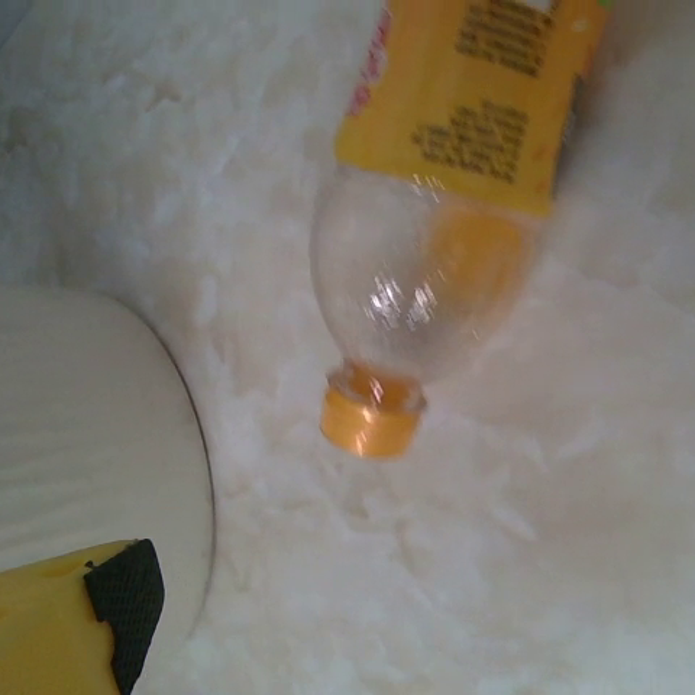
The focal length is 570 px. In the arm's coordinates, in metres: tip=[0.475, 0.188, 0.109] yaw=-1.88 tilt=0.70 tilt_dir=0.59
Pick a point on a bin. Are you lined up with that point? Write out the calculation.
Bin: at (73, 420)
Where the gripper would land if it went straight down: (609, 459)
Gap right in the picture ≈ -0.195 m
Gap up in the picture ≈ 0.005 m
Picture right, in the arm's axes = (cos(yaw), sin(yaw)) = (cos(-1.88), sin(-1.88)) = (-0.304, -0.953)
Picture up, in the arm's axes = (-sin(yaw), cos(yaw)) = (0.953, -0.304)
Move = gap right * picture right + gap up * picture up = -0.195 * (-0.304, -0.953) + 0.005 * (0.953, -0.304) = (0.064, 0.184) m
Target = tip + move = (0.475, 0.188) + (0.064, 0.184) = (0.539, 0.372) m
Distance to move = sqrt(0.064^2 + 0.184^2) = 0.195 m
Lined up (within 0.02 m)? 0.195 >= 0.02, so no
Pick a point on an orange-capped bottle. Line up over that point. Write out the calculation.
Orange-capped bottle: at (435, 246)
Where the gripper would land if it went straight down: (609, 459)
Gap right in the picture ≈ -0.031 m
Gap up in the picture ≈ 0.061 m
Picture right, in the arm's axes = (cos(yaw), sin(yaw)) = (cos(-1.88), sin(-1.88)) = (-0.304, -0.953)
Picture up, in the arm's axes = (-sin(yaw), cos(yaw)) = (0.953, -0.304)
Move = gap right * picture right + gap up * picture up = -0.031 * (-0.304, -0.953) + 0.061 * (0.953, -0.304) = (0.068, 0.011) m
Target = tip + move = (0.475, 0.188) + (0.068, 0.011) = (0.543, 0.199) m
Distance to move = sqrt(0.068^2 + 0.011^2) = 0.069 m
Lined up already (within 0.02 m)? 0.069 >= 0.02, so no
